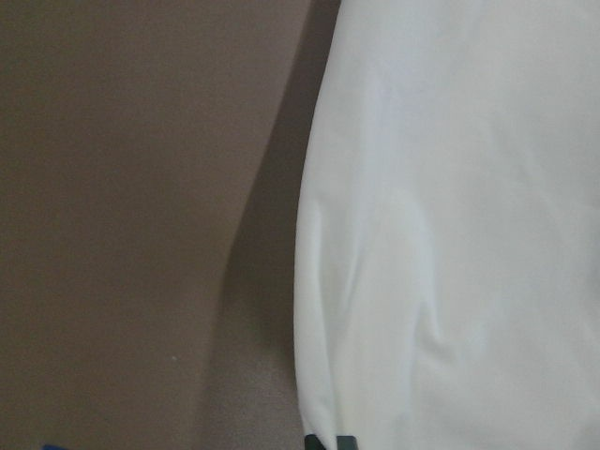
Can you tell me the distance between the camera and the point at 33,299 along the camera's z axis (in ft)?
0.566

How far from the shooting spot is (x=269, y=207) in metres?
0.190

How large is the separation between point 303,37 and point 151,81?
0.068m

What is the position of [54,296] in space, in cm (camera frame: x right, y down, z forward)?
(-9.8, 2.8, 17.4)

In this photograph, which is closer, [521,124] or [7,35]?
[7,35]

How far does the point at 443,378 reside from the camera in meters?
0.201

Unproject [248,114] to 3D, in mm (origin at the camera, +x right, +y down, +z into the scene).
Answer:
(-22, -49, 188)

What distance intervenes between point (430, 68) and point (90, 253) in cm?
17.0

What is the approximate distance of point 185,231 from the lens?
18.4 centimetres

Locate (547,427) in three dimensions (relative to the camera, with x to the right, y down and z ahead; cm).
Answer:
(12.3, 9.9, 21.6)

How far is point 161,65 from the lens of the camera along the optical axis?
18.1cm

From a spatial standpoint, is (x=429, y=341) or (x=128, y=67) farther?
(x=429, y=341)

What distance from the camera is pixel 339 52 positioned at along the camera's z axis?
194 mm

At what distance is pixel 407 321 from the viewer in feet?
0.650

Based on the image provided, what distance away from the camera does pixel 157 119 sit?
7.11 inches

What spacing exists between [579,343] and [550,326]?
20 mm

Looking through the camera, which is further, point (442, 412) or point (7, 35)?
point (442, 412)

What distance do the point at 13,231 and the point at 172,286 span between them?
0.064 meters

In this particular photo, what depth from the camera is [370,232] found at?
0.640 feet

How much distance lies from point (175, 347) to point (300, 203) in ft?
0.263

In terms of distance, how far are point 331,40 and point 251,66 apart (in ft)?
0.125
